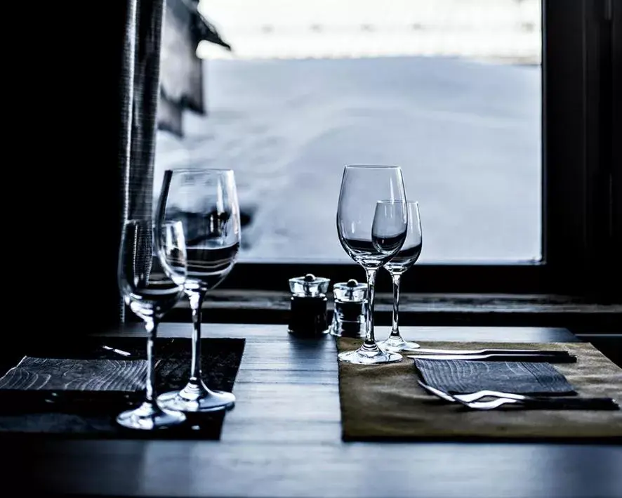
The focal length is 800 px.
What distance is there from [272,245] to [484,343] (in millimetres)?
965

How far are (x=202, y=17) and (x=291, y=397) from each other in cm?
139

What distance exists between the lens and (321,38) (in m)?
2.03

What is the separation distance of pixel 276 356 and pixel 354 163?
1035 millimetres

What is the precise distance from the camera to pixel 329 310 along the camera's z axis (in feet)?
5.56

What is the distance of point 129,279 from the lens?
82 centimetres

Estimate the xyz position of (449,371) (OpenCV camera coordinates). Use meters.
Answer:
(0.17, 0.15, 1.00)

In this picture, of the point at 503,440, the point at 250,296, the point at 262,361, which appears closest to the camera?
the point at 503,440

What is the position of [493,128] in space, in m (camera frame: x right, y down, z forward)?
(0.46, -0.30, 2.03)

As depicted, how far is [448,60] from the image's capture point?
203cm

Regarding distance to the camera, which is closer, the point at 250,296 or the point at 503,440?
the point at 503,440

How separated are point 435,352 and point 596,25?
115 centimetres

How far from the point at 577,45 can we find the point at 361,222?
43.3 inches

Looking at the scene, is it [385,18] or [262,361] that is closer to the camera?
[262,361]

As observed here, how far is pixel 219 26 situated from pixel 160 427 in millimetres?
1464

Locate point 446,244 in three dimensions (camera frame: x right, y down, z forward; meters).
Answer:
(0.35, -0.01, 2.06)

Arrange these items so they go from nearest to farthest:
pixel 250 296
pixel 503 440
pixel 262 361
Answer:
1. pixel 503 440
2. pixel 262 361
3. pixel 250 296

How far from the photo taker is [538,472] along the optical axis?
0.68 metres

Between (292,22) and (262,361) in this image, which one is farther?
(292,22)

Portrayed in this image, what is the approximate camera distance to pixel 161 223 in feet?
2.80

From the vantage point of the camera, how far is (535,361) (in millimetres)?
1079

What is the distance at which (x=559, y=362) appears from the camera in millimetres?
1076

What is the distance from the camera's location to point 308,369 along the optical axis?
103 cm
